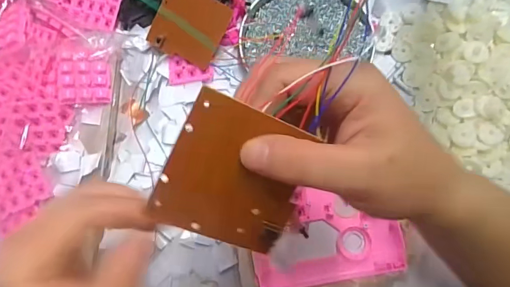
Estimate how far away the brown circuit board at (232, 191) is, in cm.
18.9
